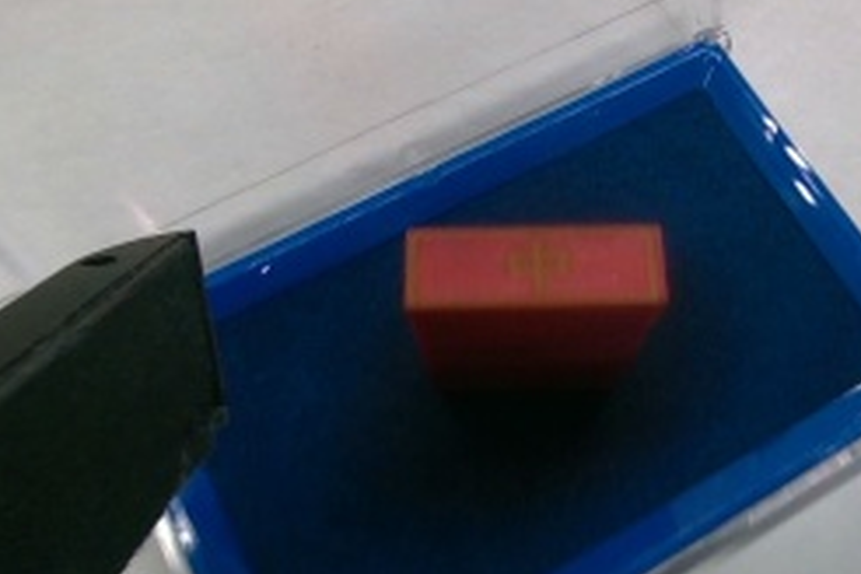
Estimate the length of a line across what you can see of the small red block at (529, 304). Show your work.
Real size ≈ 3.3 cm
Edge pixels: (407, 309), (666, 300)
Apparent size = sqrt((666 - 407)^2 + (309 - 300)^2) = 259 px
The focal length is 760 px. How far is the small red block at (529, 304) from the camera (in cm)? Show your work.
Depth = focal length * real size / apparent size = 760 * 3.3 / 259 = 9.7 cm
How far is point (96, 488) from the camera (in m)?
0.067
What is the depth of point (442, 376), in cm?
12.5
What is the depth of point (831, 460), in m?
0.131
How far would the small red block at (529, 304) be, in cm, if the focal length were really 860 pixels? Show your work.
Depth = focal length * real size / apparent size = 860 * 3.3 / 259 = 11.0 cm
